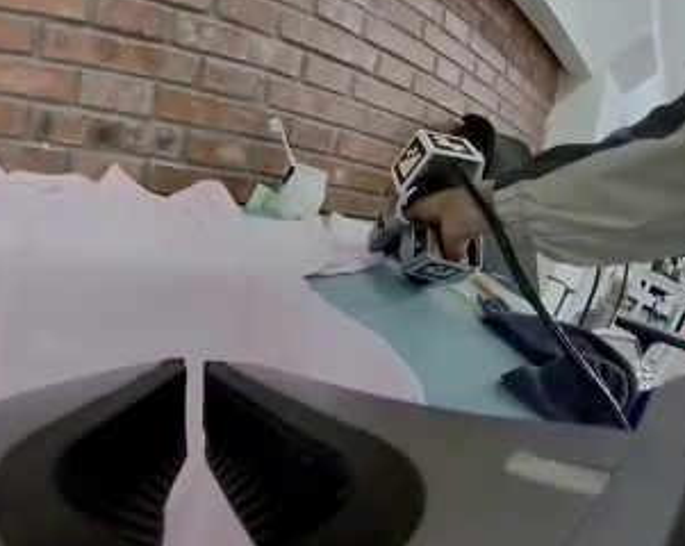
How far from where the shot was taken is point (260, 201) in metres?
0.588

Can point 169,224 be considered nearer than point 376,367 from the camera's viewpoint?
No

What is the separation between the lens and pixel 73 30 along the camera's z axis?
10.99 inches

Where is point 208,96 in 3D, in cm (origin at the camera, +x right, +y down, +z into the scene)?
(-19.0, -27.1, 45.4)

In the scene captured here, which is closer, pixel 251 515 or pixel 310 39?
pixel 251 515

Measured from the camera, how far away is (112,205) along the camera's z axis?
1.127ft

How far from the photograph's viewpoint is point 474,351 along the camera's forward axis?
0.372 meters

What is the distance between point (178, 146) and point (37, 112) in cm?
22.2

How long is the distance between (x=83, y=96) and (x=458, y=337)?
1.812ft

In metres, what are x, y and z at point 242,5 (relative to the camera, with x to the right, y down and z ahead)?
(-0.121, -0.413, 0.422)

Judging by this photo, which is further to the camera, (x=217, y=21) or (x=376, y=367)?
(x=217, y=21)

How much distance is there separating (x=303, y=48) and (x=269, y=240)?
13.95 inches

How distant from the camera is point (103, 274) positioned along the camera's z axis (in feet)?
0.706

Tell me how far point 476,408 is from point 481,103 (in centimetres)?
92.1

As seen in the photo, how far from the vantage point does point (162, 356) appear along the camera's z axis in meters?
0.177

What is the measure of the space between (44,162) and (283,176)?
412 mm

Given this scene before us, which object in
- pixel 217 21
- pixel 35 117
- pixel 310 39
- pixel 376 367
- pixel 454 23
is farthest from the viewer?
pixel 454 23

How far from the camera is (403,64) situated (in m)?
0.698

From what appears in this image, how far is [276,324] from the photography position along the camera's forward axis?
251mm

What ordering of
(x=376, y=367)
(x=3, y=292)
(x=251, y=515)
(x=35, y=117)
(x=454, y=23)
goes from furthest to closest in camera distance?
(x=454, y=23) → (x=35, y=117) → (x=376, y=367) → (x=3, y=292) → (x=251, y=515)

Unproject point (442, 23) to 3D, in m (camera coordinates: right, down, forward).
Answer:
(0.284, -0.556, 0.733)

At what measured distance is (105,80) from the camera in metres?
0.341

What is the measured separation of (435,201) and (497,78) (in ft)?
2.731
